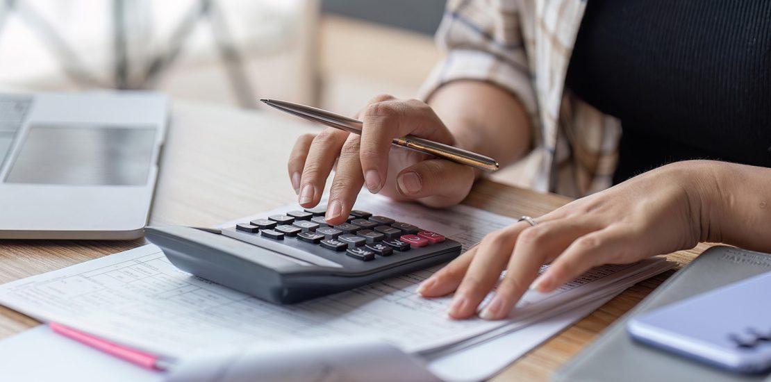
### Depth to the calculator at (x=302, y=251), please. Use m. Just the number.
0.722

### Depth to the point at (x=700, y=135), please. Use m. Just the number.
1.053

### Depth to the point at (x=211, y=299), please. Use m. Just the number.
0.697

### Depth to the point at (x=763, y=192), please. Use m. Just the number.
0.792

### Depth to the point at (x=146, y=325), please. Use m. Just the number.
0.660

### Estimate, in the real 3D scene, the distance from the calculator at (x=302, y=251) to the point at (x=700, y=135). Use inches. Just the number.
18.8

